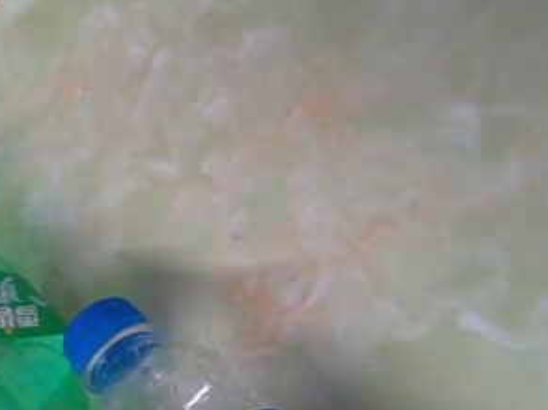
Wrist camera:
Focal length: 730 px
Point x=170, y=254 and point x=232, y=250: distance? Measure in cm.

about 3 centimetres

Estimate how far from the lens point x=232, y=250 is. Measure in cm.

about 26 centimetres

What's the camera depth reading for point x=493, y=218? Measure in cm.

about 22 centimetres

